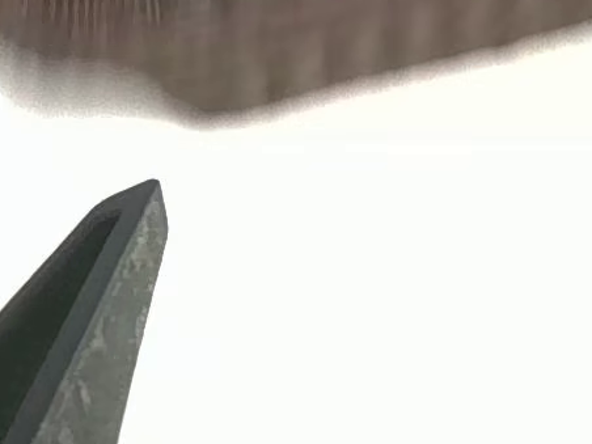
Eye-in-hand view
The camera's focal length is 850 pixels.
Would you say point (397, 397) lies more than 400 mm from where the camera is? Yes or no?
No
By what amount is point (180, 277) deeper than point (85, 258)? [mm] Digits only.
245
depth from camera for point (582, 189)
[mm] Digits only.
327
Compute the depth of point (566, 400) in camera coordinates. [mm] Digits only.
309
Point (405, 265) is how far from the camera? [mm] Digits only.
334
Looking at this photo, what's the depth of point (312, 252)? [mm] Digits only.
342
